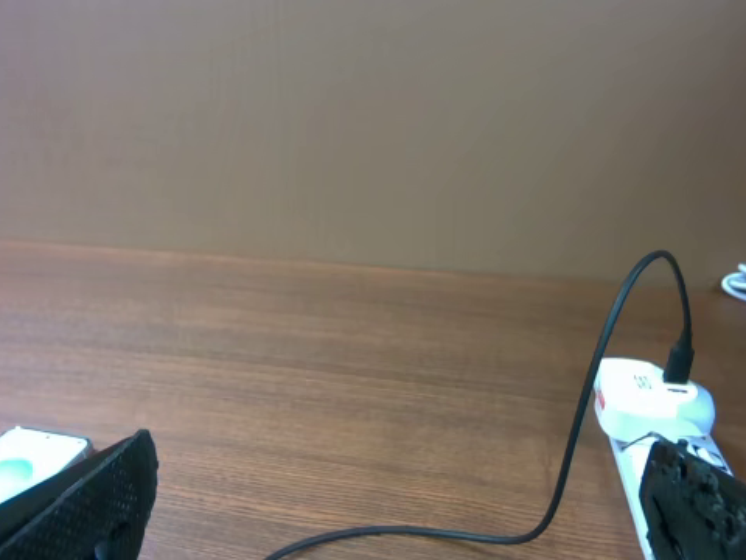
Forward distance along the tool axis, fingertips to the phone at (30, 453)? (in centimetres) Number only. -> 19.1
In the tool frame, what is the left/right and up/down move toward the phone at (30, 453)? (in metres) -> 0.258 to the left, then 0.182 down
